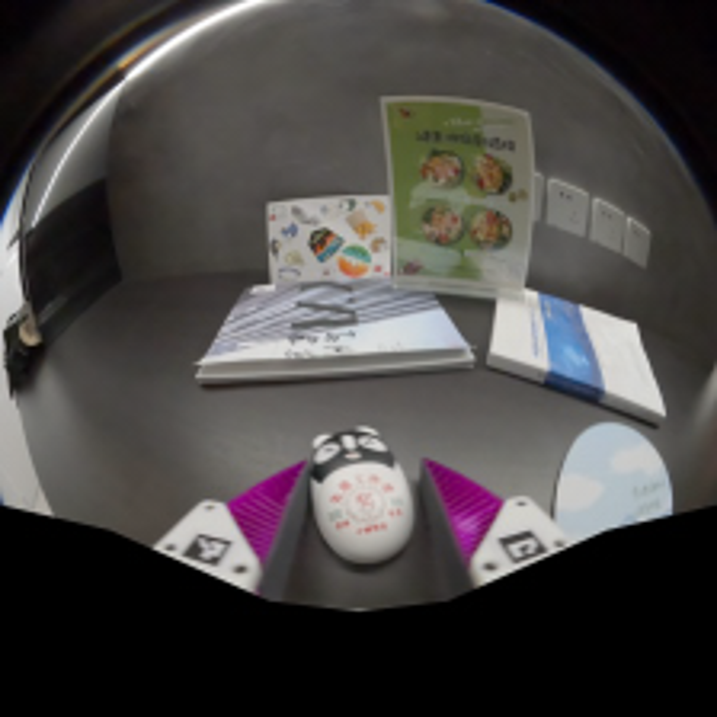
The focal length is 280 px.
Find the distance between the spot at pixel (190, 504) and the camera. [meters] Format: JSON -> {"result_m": 0.165}
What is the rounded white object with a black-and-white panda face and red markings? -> It looks like a panda-themed computer mouse.
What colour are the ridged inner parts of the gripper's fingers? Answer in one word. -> Purple
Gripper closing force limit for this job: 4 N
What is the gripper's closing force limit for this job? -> 4 N
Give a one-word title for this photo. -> Desktop
